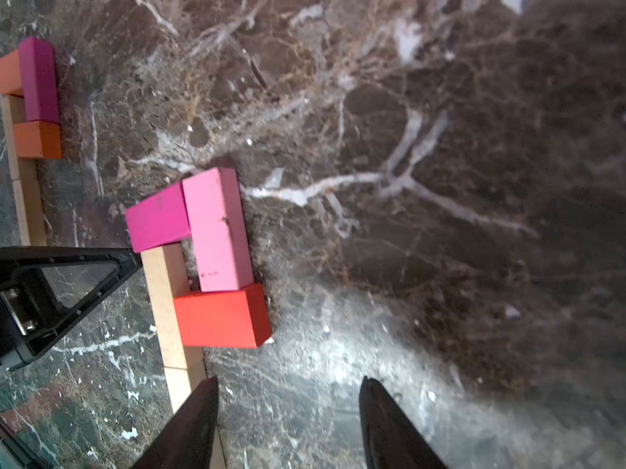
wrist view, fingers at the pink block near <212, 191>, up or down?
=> up
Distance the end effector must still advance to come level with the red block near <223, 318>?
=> 4.9 centimeters
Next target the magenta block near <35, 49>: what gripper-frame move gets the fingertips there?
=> left by 21.1 centimeters, up by 12.3 centimeters, forward by 19.8 centimeters
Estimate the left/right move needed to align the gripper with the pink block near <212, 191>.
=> left by 3.9 centimeters
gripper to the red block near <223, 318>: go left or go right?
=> left
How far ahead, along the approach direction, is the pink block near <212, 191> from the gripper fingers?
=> 7.1 centimeters
